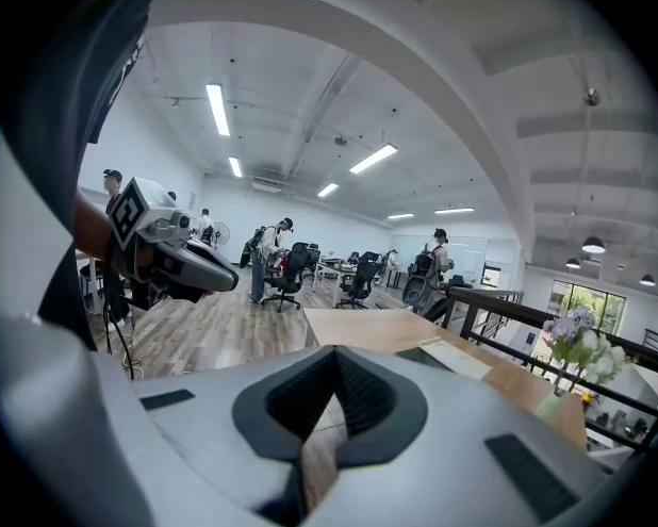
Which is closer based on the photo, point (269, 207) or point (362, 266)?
point (362, 266)

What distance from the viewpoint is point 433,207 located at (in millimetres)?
5004

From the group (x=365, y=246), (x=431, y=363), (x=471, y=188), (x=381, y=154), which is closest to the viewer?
(x=431, y=363)

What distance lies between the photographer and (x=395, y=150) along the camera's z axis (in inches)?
84.68

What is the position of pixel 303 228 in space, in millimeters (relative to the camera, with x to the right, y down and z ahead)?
(-889, -1245, 5596)

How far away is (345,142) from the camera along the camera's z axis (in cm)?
223.8

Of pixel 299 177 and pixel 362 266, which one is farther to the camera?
pixel 299 177

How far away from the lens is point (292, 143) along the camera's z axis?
3282 mm

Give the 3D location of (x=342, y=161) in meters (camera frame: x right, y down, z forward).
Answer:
(0.354, -2.828, 4.009)

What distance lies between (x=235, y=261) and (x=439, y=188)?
7.113 meters

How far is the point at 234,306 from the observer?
7.766 feet

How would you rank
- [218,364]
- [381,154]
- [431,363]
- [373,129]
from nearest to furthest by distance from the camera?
[431,363] → [218,364] → [381,154] → [373,129]

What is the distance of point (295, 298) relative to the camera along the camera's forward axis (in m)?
3.271

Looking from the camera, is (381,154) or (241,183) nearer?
(381,154)

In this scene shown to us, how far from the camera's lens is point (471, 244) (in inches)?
158.85

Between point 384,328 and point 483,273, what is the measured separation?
5125 millimetres

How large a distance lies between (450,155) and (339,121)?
2.599 metres

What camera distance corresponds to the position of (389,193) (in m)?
5.368

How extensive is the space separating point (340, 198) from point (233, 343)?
223.25 inches

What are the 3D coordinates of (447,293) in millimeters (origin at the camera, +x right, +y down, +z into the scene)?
(921, 229, 1063)

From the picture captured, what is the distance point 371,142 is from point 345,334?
3.963 metres

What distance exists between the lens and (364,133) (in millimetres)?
2833

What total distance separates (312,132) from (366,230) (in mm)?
4230
